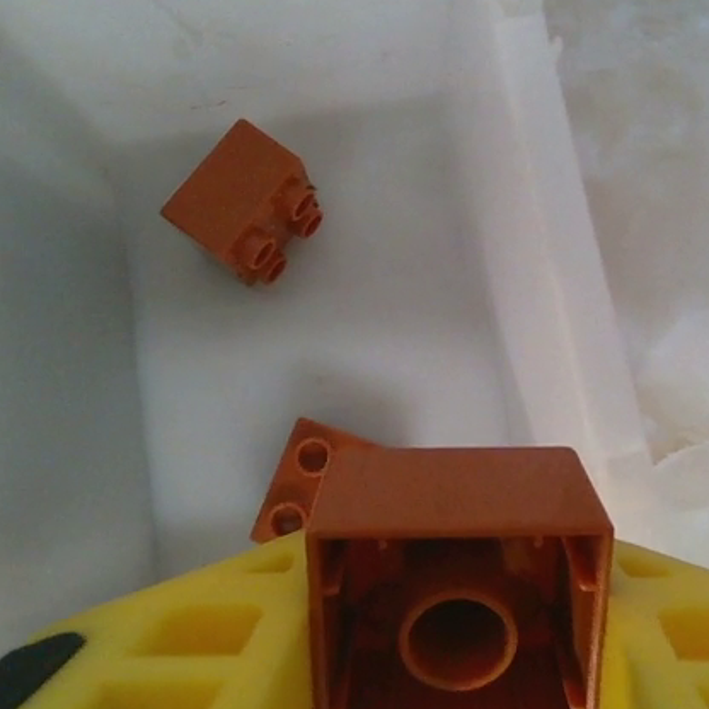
1. Looking from the bottom of the picture upward, is the orange lego at (x=314, y=442) seen later than the brown lego at (x=246, y=200)?
no
2. If the image is split into two equal columns numbered 0 and 1 from the left, which holds the brown lego at (x=246, y=200), column 1 or column 0?
column 0
3. Scanning the photo from its right edge to its left, does the centre come before or after the brown lego at (x=246, y=200)?
before
